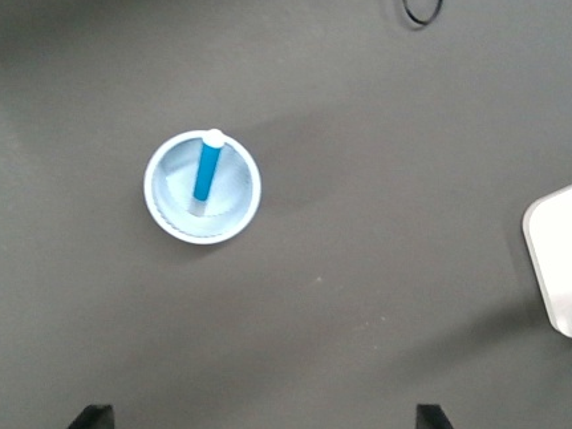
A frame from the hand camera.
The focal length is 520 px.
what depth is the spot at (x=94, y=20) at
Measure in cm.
It's roughly 48 cm from the lens.
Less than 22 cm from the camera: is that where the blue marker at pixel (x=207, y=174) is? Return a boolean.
False
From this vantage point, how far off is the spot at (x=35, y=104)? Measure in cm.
Its depth is about 48 cm.
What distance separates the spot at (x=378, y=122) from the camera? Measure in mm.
Somewhere near 524 mm.
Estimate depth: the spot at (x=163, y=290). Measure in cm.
About 52 cm from the camera.
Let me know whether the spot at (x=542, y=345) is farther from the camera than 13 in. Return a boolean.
True
